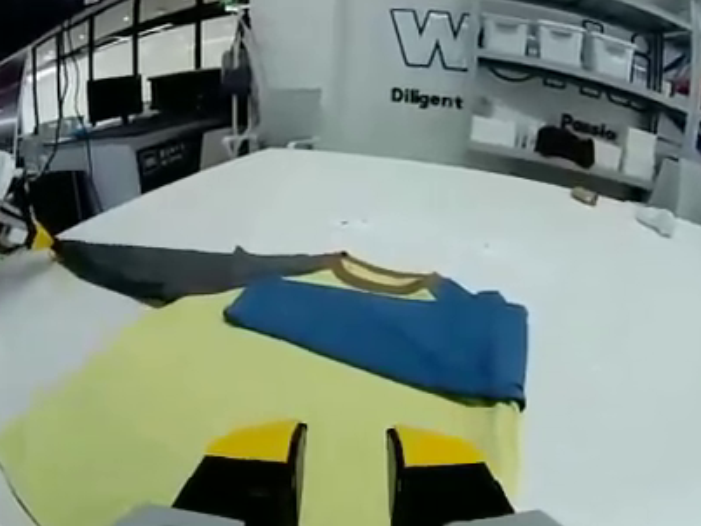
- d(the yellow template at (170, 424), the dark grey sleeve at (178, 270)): 24 cm.
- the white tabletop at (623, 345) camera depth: 32 cm.
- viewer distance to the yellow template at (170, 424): 23 cm.
